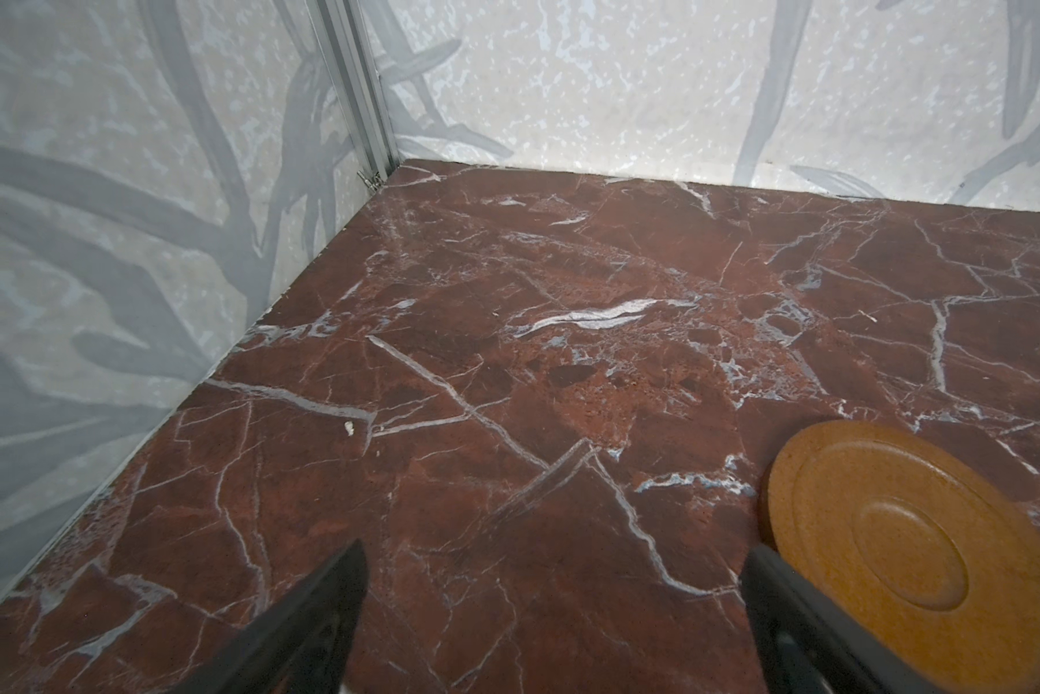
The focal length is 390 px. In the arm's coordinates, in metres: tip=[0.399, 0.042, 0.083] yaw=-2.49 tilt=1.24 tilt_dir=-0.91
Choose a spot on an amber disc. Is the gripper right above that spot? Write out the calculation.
Amber disc: pixel (891, 526)
Where the gripper would land: (552, 638)
Offset right in the picture ≈ 0.144 m
Offset up in the picture ≈ 0.034 m
Picture right, in the arm's axes = (cos(yaw), sin(yaw)) = (cos(-2.49), sin(-2.49)) = (-0.795, -0.606)
Picture up, in the arm's axes = (-sin(yaw), cos(yaw)) = (0.606, -0.795)
Move = offset right × picture right + offset up × picture up = 0.144 × (-0.795, -0.606) + 0.034 × (0.606, -0.795) = (-0.094, -0.114) m
Goal = tip + move = (0.399, 0.042) + (-0.094, -0.114) = (0.305, -0.072) m
Length of the move = √((-0.094)² + (-0.114)²) = 0.148 m
Lined up (within 0.02 m)? 0.148 ≥ 0.02, so no
